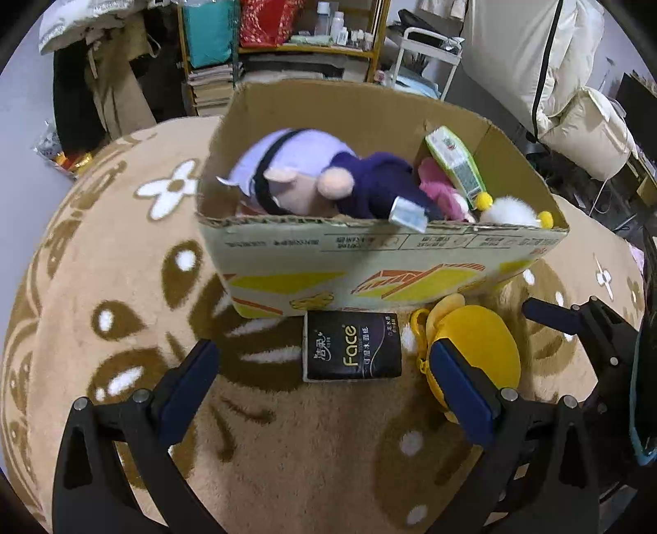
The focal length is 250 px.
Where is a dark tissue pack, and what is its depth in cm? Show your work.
Location: (345, 345)
Opposite edges: (352, 311), (352, 380)
Size in the image = 380 - 311 = 69 px
True size ≈ 4.5 cm
Depth = focal length * true size / size in the image = 250 * 4.5 / 69 = 16.3 cm
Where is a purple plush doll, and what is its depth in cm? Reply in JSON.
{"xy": [364, 188], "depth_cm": 8.5}
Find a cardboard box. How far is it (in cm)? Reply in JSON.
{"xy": [277, 265], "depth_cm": 11.1}
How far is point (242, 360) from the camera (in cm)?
16.4
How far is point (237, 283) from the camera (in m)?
0.12
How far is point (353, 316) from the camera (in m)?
0.17
